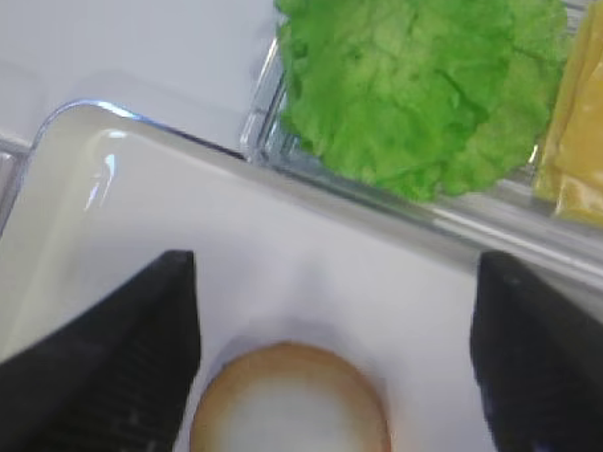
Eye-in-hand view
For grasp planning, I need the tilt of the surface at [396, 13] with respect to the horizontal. 46°
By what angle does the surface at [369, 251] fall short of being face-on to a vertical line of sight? 0°
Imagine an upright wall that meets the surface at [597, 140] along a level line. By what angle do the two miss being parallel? 88°
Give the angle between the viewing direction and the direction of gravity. 20°
